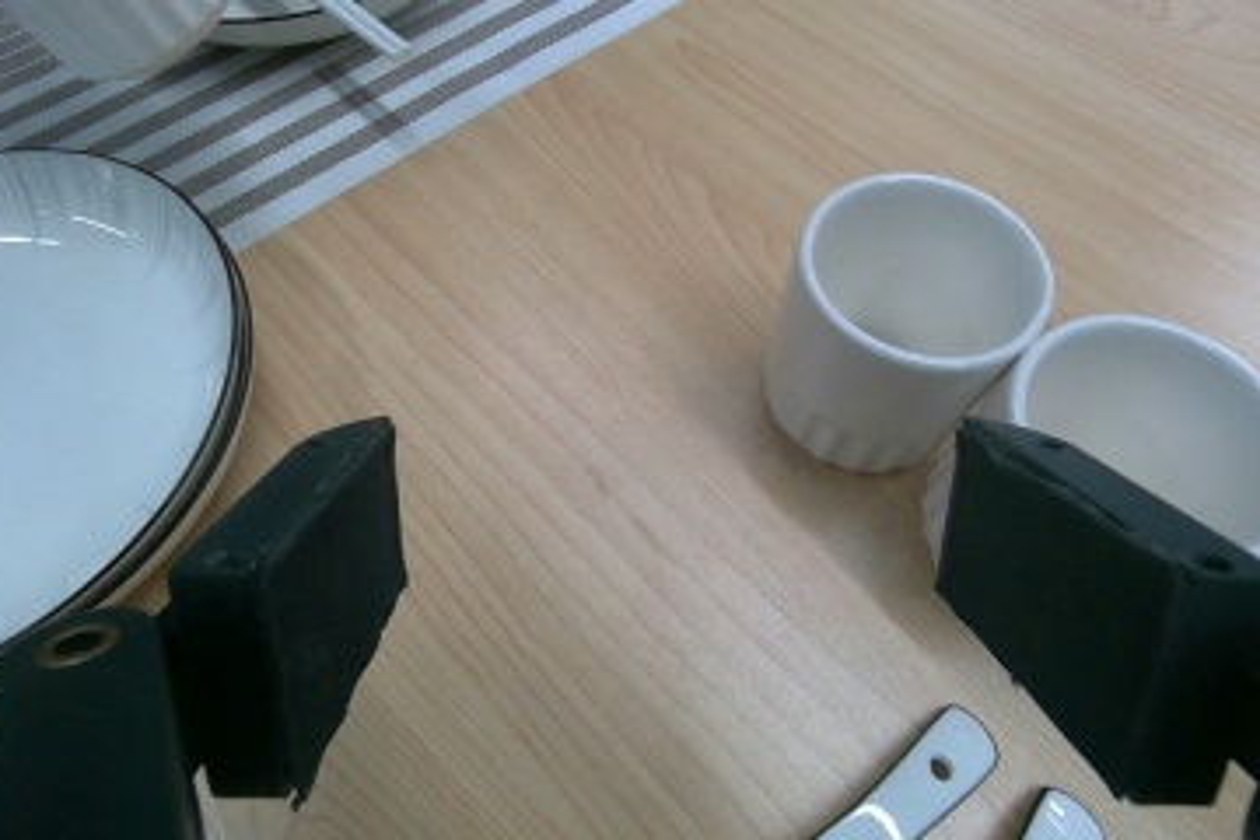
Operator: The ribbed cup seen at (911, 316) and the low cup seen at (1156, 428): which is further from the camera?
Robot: The ribbed cup
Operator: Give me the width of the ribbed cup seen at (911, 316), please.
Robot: 2.3 inches
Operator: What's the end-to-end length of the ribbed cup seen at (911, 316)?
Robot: 3.3 inches
